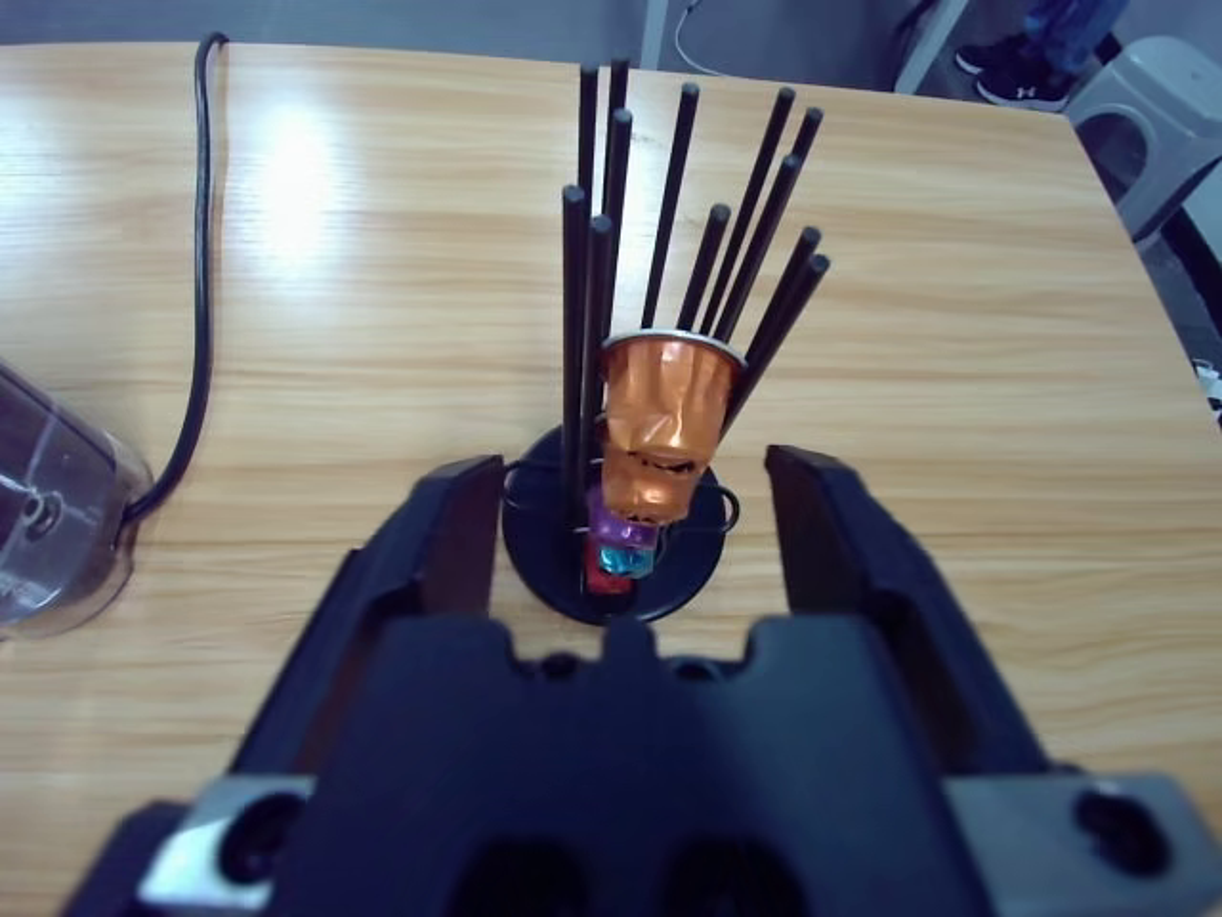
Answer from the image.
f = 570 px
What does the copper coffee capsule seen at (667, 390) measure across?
2.6 centimetres.

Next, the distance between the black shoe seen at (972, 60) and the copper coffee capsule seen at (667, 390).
232.8 centimetres.

